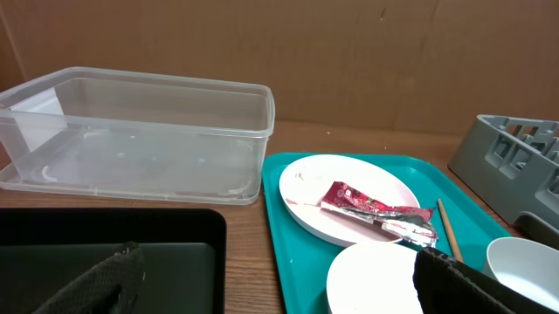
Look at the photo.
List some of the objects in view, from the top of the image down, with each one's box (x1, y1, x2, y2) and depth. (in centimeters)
clear plastic container: [0, 68, 274, 205]; 29.9 cm
gray plastic basket: [449, 115, 559, 249]; 40.8 cm
teal tray: [262, 153, 510, 314]; 29.7 cm
white plate: [280, 155, 419, 247]; 40.0 cm
red snack wrapper: [321, 181, 438, 246]; 31.1 cm
wooden stick: [438, 199, 463, 263]; 36.3 cm
black tray: [0, 208, 226, 314]; 28.7 cm
white bowl: [484, 237, 559, 311]; 29.7 cm
white plate: [327, 242, 423, 314]; 26.5 cm

